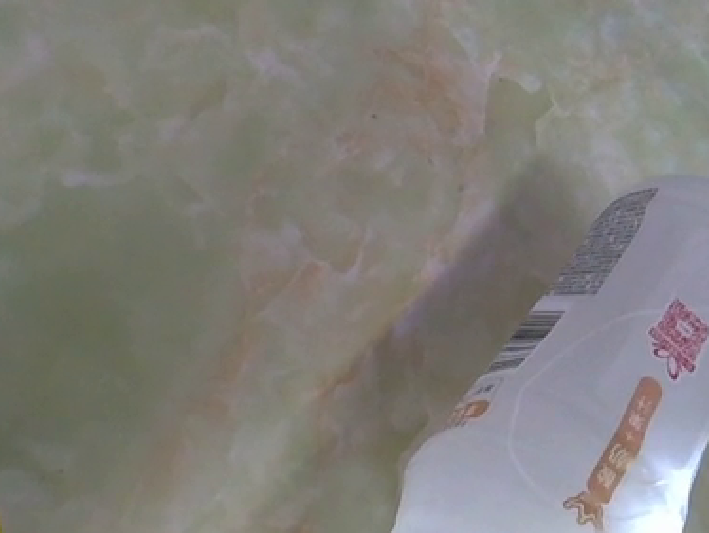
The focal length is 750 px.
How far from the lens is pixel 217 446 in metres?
0.202

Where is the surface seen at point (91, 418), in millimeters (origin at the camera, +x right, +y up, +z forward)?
(-67, -39, 191)

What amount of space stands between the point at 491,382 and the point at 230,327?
76 millimetres

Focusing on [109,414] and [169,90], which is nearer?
[109,414]

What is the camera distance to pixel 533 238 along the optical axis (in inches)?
11.10

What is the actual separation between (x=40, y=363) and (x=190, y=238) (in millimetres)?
55

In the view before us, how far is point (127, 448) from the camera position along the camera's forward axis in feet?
0.631

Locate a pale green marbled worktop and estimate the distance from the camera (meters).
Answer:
(133,137), 0.226 meters

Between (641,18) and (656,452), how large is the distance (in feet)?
0.870

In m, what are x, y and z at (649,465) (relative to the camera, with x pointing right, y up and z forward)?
(0.071, -0.048, 0.180)

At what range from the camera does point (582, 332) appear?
196 millimetres

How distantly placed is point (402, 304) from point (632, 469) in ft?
0.302

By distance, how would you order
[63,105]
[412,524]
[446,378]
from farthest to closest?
[446,378], [63,105], [412,524]

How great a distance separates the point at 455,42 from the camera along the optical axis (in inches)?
11.99

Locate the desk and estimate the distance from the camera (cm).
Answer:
(133, 80), 23.4 cm

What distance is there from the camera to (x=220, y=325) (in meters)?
0.216

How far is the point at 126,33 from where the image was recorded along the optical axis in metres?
0.239

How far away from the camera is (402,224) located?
258 millimetres

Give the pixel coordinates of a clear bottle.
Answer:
(605, 423)

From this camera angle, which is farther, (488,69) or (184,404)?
(488,69)
